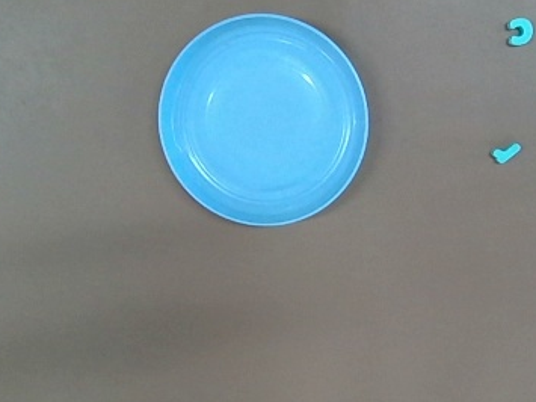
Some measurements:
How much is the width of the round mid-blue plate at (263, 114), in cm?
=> roughly 19.6 cm
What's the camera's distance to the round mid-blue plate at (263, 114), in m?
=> roughly 0.568 m
